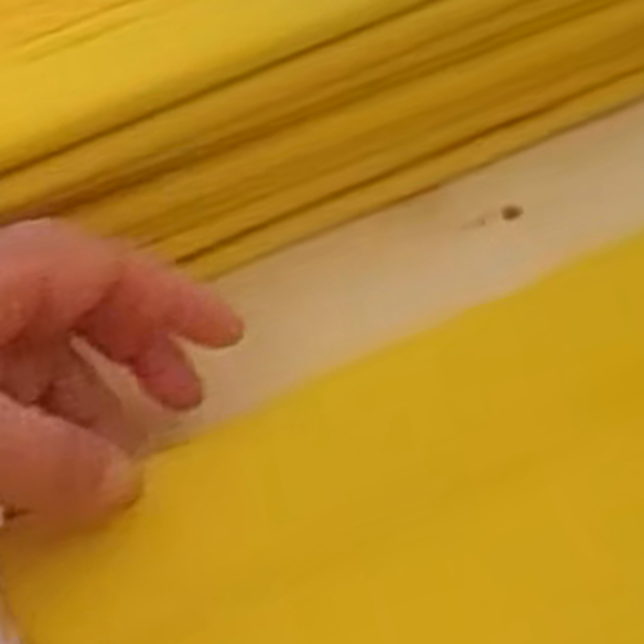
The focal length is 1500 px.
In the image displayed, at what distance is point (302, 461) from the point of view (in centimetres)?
37.1

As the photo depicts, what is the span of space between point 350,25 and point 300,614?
0.568 ft

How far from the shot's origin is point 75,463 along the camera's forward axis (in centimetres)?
33.7

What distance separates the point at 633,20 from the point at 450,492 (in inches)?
7.92

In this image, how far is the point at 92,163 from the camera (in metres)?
0.397

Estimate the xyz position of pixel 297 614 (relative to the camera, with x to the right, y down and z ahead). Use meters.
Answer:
(-0.006, 0.065, 0.343)

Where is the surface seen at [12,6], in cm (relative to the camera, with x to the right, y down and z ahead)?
(-9.3, -9.4, 43.9)

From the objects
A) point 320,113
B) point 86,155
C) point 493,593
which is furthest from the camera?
point 320,113

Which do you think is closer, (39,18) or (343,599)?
(343,599)

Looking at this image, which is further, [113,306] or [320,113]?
[320,113]

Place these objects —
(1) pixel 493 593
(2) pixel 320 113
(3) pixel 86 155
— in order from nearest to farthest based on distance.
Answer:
(1) pixel 493 593 < (3) pixel 86 155 < (2) pixel 320 113

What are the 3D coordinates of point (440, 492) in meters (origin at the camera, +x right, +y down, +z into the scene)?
(0.028, 0.040, 0.364)

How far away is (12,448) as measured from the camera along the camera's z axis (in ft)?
1.070

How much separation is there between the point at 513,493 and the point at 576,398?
3.7cm

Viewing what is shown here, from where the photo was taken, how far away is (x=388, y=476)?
36.6 cm

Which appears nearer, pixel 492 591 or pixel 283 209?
pixel 492 591

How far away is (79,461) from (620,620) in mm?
125

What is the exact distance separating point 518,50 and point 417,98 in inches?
1.57

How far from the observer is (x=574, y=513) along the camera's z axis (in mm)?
361

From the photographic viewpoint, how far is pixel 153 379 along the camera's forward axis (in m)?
0.387

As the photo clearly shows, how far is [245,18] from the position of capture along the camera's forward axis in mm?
427

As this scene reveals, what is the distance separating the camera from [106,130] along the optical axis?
0.397 metres
